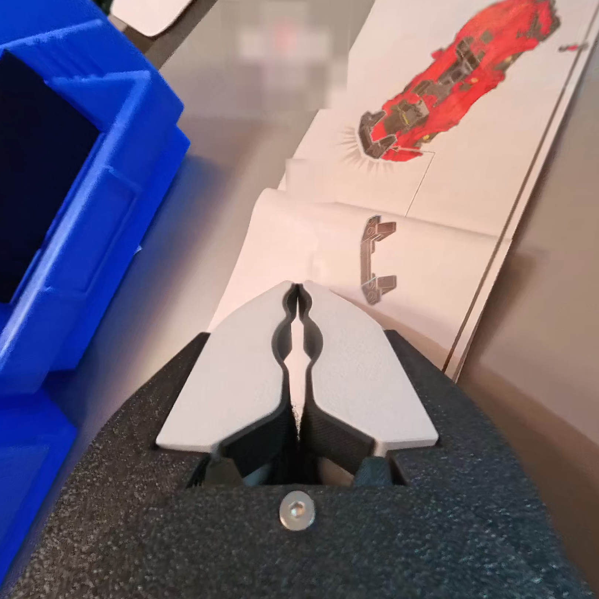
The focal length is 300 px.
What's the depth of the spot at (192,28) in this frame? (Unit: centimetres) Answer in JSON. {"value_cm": 29.2}
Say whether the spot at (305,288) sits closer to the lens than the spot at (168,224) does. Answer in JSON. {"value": true}
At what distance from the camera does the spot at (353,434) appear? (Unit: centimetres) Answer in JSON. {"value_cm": 6.5}
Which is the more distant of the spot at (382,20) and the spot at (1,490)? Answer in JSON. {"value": "spot at (382,20)"}
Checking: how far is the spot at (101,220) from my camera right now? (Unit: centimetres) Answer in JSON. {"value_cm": 17.5}
